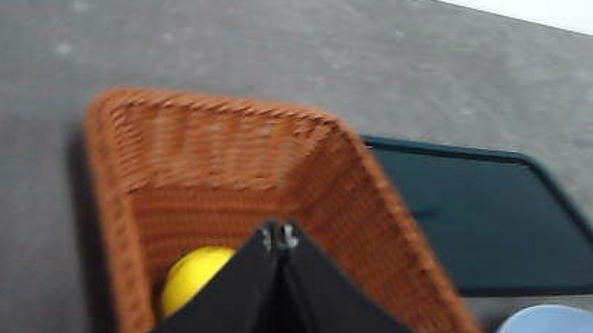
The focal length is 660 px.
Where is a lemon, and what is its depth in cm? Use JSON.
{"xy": [192, 271], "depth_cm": 32.7}
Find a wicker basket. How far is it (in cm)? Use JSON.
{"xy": [192, 170], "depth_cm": 44.7}
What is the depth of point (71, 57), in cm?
52.9
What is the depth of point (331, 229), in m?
0.45
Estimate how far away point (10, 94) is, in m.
0.47
